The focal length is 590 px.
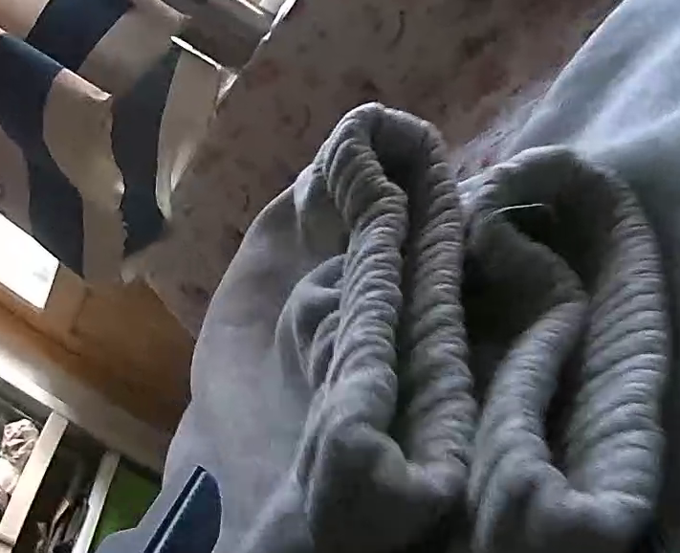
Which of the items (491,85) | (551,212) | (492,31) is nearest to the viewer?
(551,212)

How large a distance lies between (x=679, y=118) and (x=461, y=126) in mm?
248

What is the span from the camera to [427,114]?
1.465ft

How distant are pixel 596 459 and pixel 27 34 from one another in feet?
1.752

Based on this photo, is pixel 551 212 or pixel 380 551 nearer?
pixel 380 551

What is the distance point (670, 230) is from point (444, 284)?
5.6 cm

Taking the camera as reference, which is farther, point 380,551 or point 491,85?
point 491,85

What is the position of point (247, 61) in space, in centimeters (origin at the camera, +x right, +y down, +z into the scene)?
(-9.0, -20.1, 52.1)

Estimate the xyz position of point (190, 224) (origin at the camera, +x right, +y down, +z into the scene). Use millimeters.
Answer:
(-170, -60, 654)

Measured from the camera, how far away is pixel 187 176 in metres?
0.602

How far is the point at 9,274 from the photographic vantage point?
1.199 metres

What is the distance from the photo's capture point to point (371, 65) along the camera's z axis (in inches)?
18.31

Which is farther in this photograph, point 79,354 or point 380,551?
point 79,354

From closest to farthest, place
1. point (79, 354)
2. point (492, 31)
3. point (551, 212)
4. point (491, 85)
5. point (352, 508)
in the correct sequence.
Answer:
point (352, 508) < point (551, 212) < point (491, 85) < point (492, 31) < point (79, 354)

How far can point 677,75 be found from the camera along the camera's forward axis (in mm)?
138

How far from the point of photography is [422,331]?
0.383 feet

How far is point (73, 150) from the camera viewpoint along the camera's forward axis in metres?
0.379

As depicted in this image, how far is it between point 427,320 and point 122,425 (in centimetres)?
132.2

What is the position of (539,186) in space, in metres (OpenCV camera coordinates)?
(0.051, -0.024, 0.144)

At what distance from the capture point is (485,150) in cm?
31.3

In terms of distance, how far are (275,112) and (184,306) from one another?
0.333m

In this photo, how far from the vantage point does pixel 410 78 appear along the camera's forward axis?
0.465 metres

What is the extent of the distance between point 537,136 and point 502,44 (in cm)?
22.4
